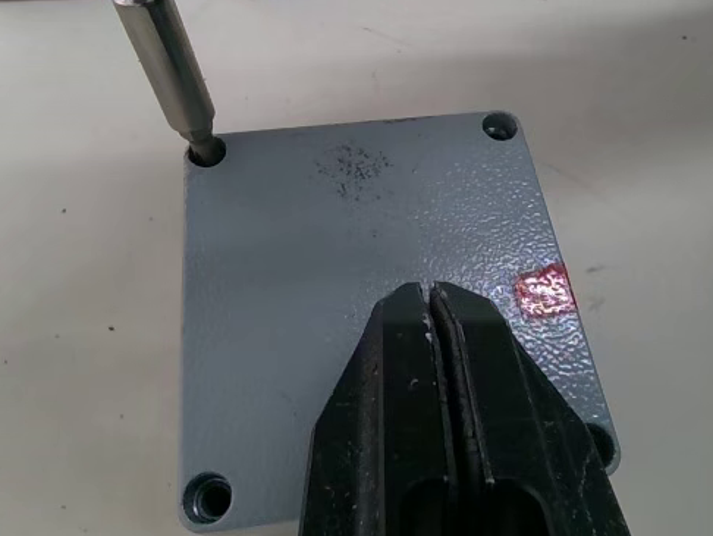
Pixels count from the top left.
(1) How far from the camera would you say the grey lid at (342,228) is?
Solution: 0.112 m
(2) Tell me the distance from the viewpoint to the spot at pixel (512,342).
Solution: 0.076 m
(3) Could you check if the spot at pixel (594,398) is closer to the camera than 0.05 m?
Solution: No
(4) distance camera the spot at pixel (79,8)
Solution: 0.213 m
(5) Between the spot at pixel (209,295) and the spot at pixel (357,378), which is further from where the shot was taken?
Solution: The spot at pixel (209,295)
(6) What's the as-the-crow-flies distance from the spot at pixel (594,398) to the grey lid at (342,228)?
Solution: 0.054 m
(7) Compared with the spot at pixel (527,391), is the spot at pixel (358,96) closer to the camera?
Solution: No
